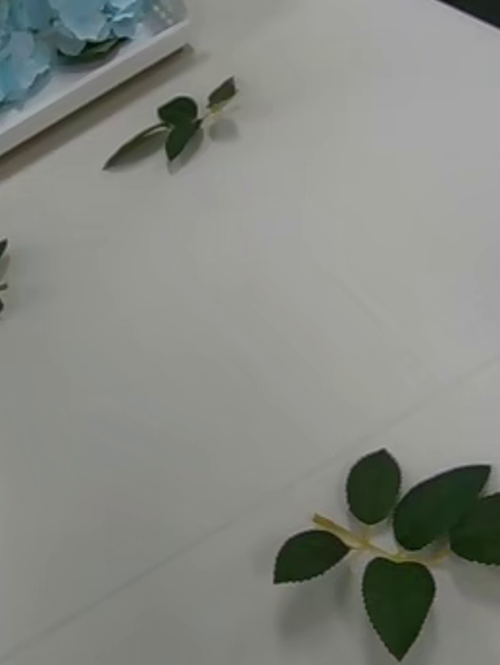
The real-world distance between the surface at (416, 45) and the surface at (262, 93) is approximately fourteen centimetres.
Comparing how far the surface at (262, 93) and the surface at (368, 573) are from the camera, the farther is the surface at (262, 93).
From the lens, the surface at (483, 310) is about forty-six centimetres away.
From the lens, the surface at (452, 141) is about fifty-six centimetres away.
Of the surface at (0, 212) and the surface at (168, 662), nearest the camera position is the surface at (168, 662).
The distance of the surface at (0, 212) from the surface at (483, 310) is about forty-eight centimetres.
The surface at (416, 45) has a depth from the camera of sixty-five centimetres.
The Euclidean distance from the surface at (452, 141) to the surface at (168, 662) measures forty centimetres.
